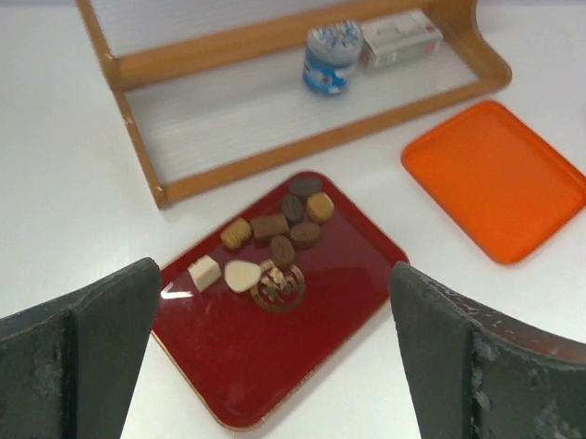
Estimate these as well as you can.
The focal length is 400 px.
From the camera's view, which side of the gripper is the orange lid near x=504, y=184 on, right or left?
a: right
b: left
a
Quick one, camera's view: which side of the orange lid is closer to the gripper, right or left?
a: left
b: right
a
